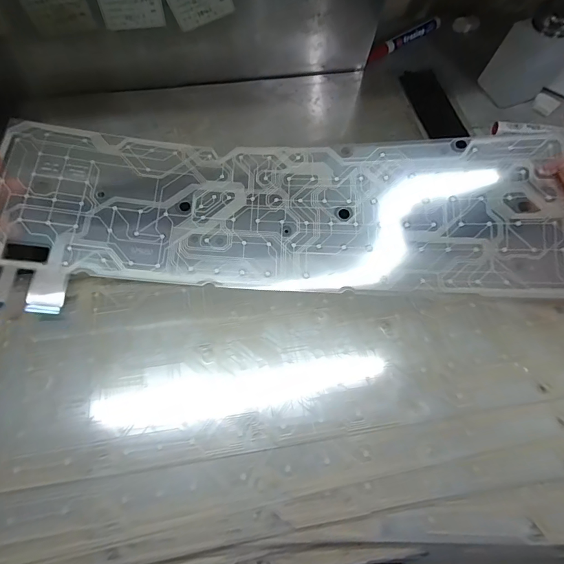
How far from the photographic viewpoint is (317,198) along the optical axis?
295mm

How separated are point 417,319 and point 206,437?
16.3 centimetres

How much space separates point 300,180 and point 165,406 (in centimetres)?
19.3

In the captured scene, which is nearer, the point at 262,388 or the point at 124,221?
the point at 262,388

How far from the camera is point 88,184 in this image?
0.272 m

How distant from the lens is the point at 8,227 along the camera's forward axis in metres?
0.250

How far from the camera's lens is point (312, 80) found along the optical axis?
17.64 inches

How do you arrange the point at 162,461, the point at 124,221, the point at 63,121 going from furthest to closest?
the point at 63,121 → the point at 124,221 → the point at 162,461

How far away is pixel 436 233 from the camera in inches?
11.29

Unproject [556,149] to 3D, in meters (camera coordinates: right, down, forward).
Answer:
(0.197, -0.096, 0.278)

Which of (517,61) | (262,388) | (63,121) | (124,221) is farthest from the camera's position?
(517,61)

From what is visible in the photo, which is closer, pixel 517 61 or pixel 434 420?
pixel 434 420

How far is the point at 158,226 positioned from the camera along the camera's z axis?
0.905ft

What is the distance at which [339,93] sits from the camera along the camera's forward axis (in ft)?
1.472

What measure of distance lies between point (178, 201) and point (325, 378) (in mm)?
170

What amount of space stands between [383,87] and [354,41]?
0.066m

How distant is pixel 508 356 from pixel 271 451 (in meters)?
0.170

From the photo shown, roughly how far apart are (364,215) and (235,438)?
18.3 centimetres

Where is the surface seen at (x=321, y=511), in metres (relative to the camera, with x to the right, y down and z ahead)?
(0.022, 0.129, 0.224)

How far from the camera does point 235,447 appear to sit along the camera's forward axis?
0.741 feet

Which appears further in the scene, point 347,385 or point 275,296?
point 275,296

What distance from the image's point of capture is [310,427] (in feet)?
0.766

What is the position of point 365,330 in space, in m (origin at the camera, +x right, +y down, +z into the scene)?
(0.057, 0.033, 0.267)
